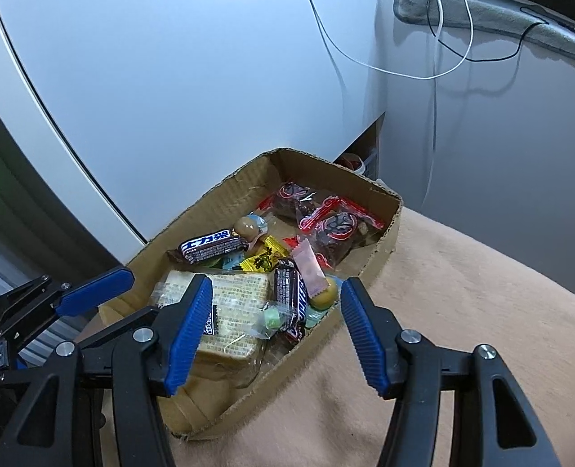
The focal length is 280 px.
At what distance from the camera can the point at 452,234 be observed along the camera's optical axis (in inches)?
10.07

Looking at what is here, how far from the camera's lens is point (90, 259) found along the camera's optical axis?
38.2 cm

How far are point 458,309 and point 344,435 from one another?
14.4 centimetres

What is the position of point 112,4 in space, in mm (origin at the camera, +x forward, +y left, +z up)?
(149, 161, 209)

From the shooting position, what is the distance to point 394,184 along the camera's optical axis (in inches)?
31.29

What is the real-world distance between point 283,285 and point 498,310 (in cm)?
20.4

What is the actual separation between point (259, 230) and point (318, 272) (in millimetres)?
93

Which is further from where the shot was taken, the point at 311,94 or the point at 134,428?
the point at 311,94

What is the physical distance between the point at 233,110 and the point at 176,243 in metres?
0.183

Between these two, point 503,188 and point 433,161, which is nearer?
point 503,188

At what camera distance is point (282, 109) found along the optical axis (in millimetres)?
385

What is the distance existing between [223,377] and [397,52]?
2.207ft

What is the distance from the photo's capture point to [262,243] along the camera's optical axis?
0.282m

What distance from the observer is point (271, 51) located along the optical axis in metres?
0.317

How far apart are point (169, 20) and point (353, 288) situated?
0.969 feet

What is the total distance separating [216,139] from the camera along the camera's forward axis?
329mm

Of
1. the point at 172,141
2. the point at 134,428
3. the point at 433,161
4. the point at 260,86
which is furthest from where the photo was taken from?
the point at 433,161

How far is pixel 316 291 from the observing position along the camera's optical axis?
225mm

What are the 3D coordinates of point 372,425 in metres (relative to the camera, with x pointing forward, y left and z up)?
(0.171, -0.068, -0.151)

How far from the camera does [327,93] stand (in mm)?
444

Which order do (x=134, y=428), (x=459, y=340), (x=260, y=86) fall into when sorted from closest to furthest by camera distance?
(x=134, y=428) → (x=459, y=340) → (x=260, y=86)

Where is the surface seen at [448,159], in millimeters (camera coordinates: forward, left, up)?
(597, -410, 178)

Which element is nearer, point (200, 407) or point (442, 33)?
point (200, 407)
